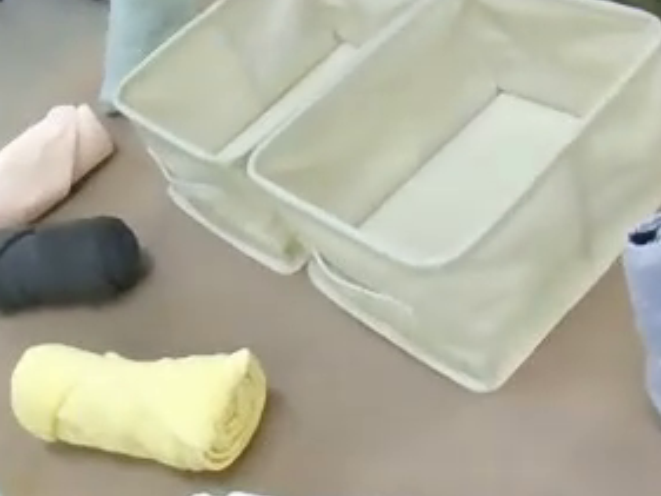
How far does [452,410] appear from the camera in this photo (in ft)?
2.007

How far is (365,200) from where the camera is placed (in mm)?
752

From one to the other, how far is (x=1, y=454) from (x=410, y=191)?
0.451 metres

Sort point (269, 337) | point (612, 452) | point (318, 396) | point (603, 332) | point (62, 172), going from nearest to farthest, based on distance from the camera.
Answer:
point (612, 452)
point (603, 332)
point (318, 396)
point (269, 337)
point (62, 172)

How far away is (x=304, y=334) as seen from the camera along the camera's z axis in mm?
706

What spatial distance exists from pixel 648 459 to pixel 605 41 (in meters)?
0.326

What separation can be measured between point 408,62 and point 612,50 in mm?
176

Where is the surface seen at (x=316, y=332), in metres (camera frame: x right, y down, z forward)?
(-0.012, 0.070, 0.702)

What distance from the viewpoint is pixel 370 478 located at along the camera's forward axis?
23.58 inches

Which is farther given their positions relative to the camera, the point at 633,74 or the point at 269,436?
the point at 269,436

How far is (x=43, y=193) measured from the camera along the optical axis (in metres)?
0.932

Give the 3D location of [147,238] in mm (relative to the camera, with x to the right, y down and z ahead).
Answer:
(-187, -11, 860)

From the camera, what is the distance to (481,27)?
0.739 metres

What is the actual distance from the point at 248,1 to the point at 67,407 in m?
0.452

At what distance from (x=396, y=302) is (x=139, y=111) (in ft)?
1.217

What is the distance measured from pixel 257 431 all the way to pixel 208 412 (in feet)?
0.251

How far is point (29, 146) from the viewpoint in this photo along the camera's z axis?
36.16 inches

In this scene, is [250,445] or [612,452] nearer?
[612,452]

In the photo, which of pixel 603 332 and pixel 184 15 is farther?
pixel 184 15

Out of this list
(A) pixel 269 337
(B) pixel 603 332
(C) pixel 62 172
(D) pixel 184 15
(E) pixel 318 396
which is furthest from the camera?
(D) pixel 184 15

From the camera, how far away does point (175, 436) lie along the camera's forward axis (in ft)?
1.969

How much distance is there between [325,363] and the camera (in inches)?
26.72

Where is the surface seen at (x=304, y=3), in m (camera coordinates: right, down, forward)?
(-0.027, -0.265, 0.899)
